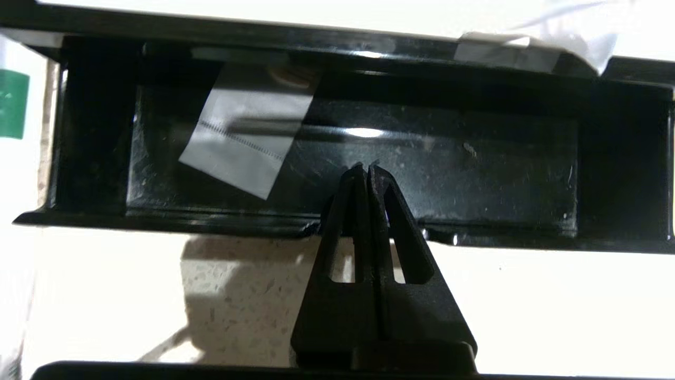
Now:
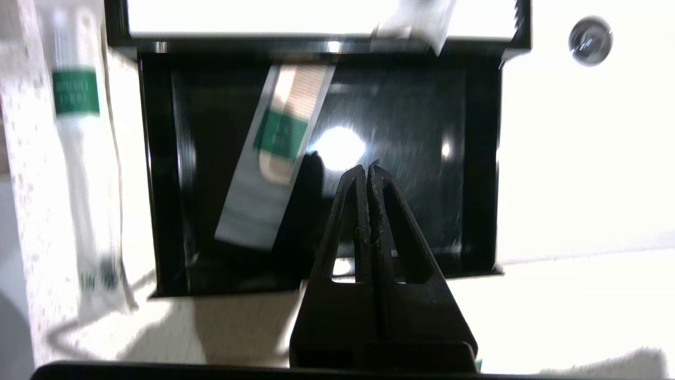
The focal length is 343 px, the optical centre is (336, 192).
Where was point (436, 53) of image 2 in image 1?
[582, 74]
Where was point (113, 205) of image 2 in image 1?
[17, 273]
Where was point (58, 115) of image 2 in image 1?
out of view
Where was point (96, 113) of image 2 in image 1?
[16, 133]
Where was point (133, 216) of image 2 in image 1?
[51, 290]
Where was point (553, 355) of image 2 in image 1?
out of view
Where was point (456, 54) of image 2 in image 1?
[603, 84]
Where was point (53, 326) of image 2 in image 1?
out of view
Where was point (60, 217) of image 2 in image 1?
out of view
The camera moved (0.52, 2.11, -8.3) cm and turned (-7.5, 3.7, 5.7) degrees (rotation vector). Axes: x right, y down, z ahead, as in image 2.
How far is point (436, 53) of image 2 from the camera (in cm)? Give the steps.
Same point in image 1: (582, 74)
Lens distortion: small
Corrected for the turn = (582, 74) rotated by (7.5, -3.7, -5.7) degrees = (548, 4)
Disparity in x = 548 - 436 = 112 px
Pixels from centre = 548 - 336 = 212 px
Depth = (focal length * move right - pixels from centre * move ahead) / disparity = (343 * 0.52 - 212 * (-8.3)) / 112 = (178.36 - (-1759.6)) / 112 = 1937.96 / 112 = 17.3 cm
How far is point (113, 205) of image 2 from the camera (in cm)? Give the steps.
Same point in image 1: (17, 273)
Lens distortion: small
Corrected for the turn = (17, 273) rotated by (7.5, -3.7, -5.7) degrees = (-9, 264)
Disparity in x = -9 - 113 = -122 px
Pixels from centre = -9 - 336 = -345 px
Depth = (focal length * move right - pixels from centre * move ahead) / disparity = (343 * 0.52 - (-345) * (-8.3)) / (-122) = (178.36 - 2863.5) / (-122) = -2685.14 / (-122) = 22.0 cm
